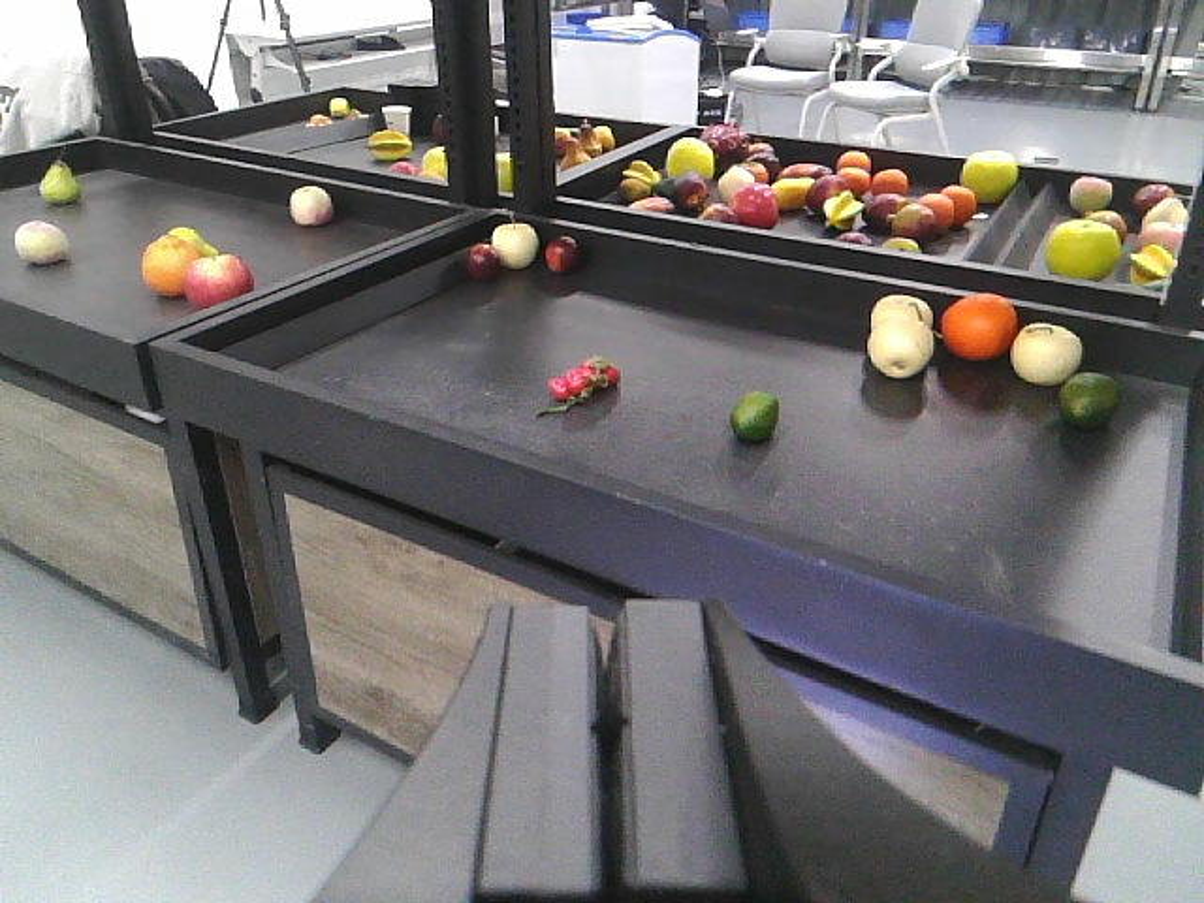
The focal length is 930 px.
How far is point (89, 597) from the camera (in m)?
1.865
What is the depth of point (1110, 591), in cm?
83.4
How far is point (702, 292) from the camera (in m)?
1.492
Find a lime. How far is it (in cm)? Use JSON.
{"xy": [755, 414], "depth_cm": 104.2}
